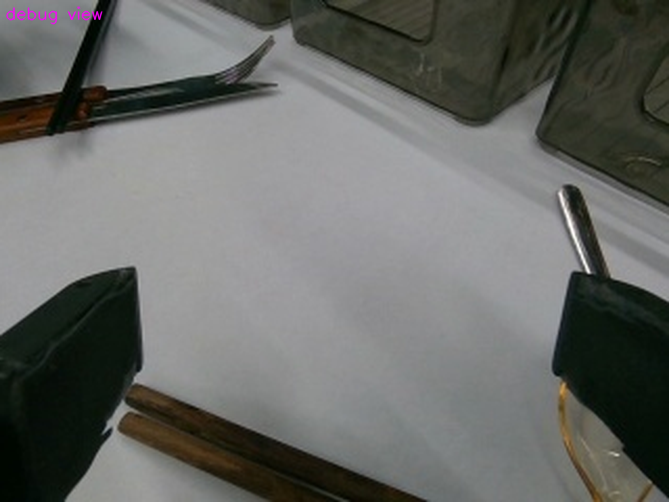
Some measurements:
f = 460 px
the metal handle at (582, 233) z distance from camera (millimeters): 184
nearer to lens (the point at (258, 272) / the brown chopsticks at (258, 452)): brown chopsticks at (258, 452)
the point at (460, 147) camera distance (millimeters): 221
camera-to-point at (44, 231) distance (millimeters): 197
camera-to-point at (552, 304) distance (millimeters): 163
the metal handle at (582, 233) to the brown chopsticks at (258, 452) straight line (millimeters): 146
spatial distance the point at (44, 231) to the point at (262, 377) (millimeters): 129
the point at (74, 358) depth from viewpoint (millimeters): 63
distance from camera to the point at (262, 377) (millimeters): 149
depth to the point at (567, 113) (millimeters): 199
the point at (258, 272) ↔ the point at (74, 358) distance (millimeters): 114
